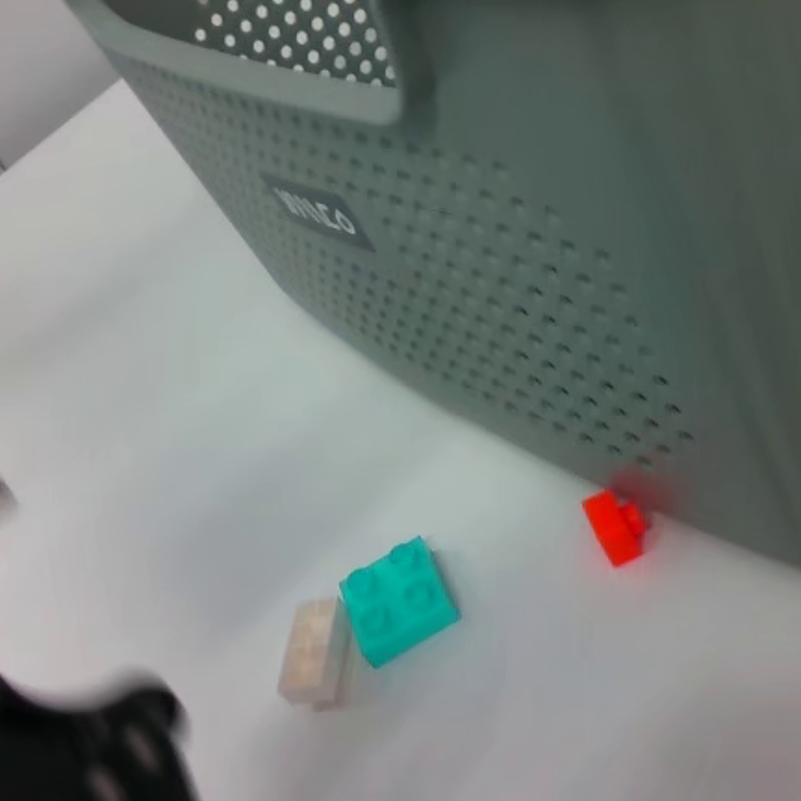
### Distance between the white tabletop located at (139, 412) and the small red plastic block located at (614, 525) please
10.0 in

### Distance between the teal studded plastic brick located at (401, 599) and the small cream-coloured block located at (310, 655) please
1.4 in

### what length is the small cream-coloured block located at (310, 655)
1.4 in

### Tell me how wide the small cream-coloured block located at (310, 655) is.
0.8 in

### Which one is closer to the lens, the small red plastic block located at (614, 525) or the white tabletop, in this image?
The small red plastic block

